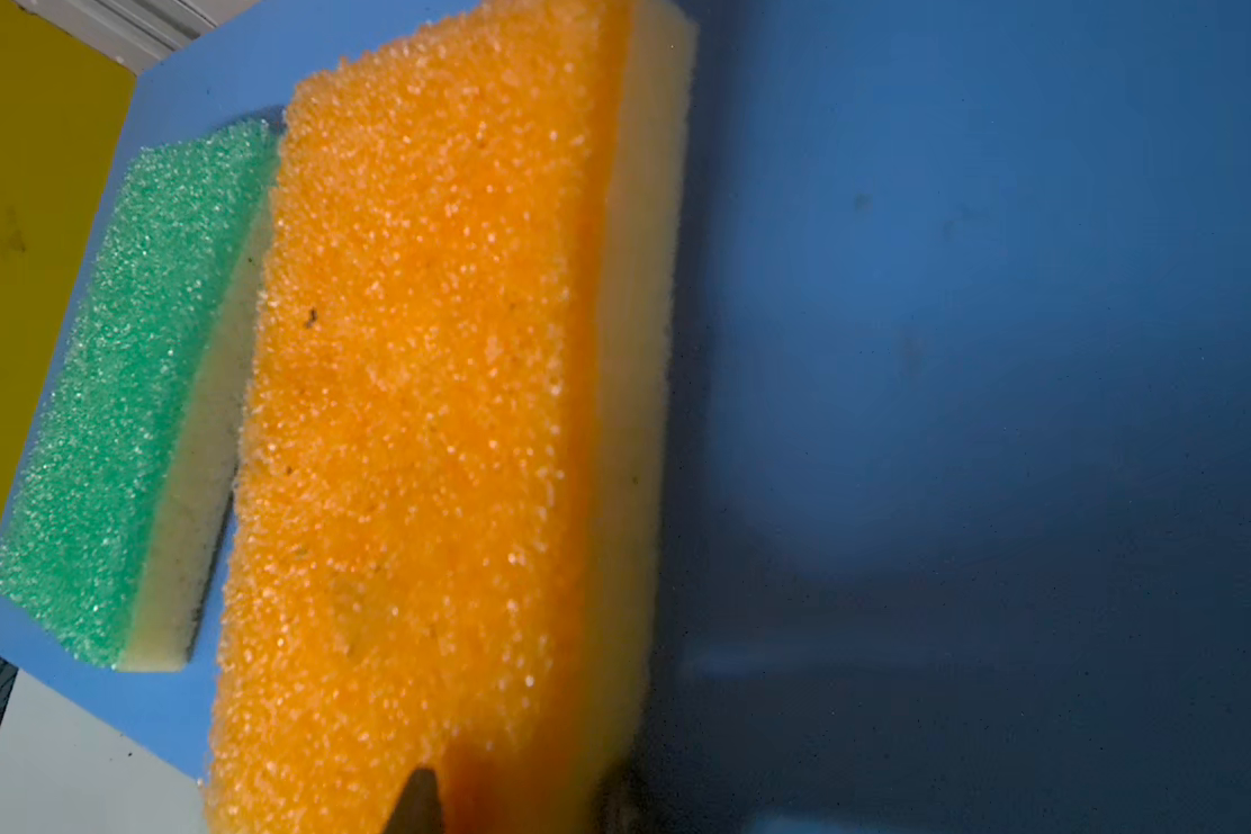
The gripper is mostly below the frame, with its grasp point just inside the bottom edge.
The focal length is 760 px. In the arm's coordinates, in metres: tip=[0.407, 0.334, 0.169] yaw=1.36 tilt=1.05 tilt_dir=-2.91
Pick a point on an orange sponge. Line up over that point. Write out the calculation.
Orange sponge: at (433, 409)
Going straight down, the gripper lands at: (519, 806)
Error right in the picture ≈ -0.005 m
Error up in the picture ≈ 0.047 m
Picture right, in the arm's axes = (cos(yaw), sin(yaw)) = (cos(1.36), sin(1.36)) = (0.209, 0.978)
Picture up, in the arm's axes = (-sin(yaw), cos(yaw)) = (-0.978, 0.209)
Move = error right × picture right + error up × picture up = -0.005 × (0.209, 0.978) + 0.047 × (-0.978, 0.209) = (-0.047, 0.005) m
New position = tip + move = (0.407, 0.334) + (-0.047, 0.005) = (0.360, 0.339) m
Length of the move = √((-0.047)² + 0.005²) = 0.047 m
Lined up before the move (within 0.02 m)? 0.047 ≥ 0.02, so no
